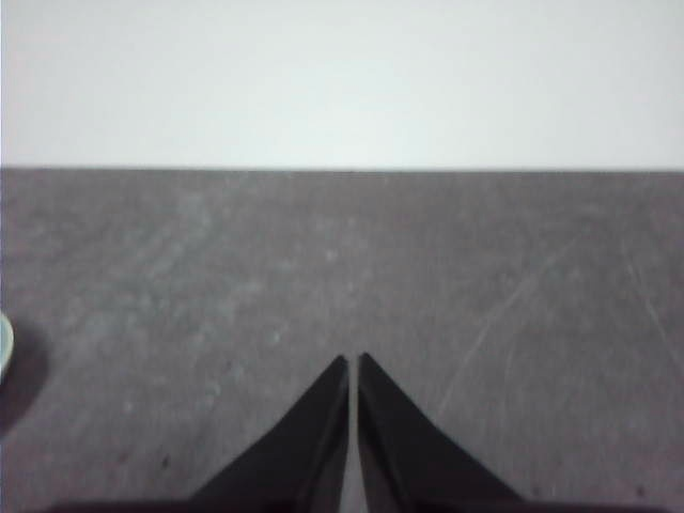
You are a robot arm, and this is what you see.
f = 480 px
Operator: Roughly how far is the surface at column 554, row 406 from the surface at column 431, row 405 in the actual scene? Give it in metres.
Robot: 0.076
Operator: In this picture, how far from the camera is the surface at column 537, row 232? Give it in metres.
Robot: 0.525
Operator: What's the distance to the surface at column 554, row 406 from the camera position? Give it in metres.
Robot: 0.300
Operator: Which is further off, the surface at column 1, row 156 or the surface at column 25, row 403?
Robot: surface at column 1, row 156
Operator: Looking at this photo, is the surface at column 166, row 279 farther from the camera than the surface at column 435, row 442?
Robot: yes
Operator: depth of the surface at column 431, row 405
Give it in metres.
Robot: 0.302
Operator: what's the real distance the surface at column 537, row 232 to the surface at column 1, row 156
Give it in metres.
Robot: 0.789
